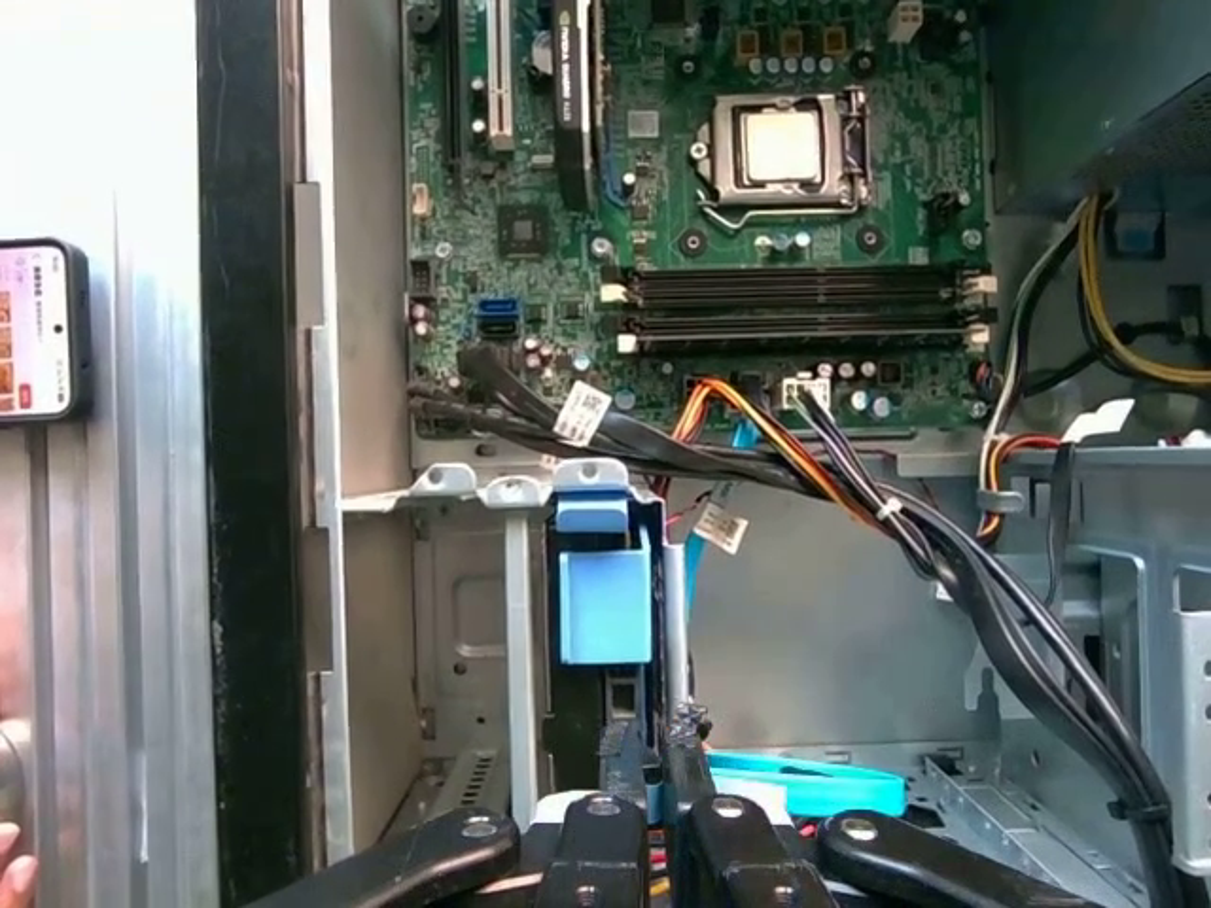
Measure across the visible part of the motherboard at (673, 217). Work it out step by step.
Physical size ≈ 24.3 cm
Opposite edges: (407, 217), (984, 217)
Size in the image = 984 − 407 = 577 px
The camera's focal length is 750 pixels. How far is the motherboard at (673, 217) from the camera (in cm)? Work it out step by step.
Distance from the camera = focal length × physical size / size in the image = 750 × 24.3 / 577 = 31.6 cm
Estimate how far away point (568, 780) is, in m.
0.177
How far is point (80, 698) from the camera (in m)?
0.330
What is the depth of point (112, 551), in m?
0.329
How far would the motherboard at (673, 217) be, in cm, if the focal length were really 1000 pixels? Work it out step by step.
Distance from the camera = focal length × physical size / size in the image = 1000 × 24.3 / 577 = 42.1 cm
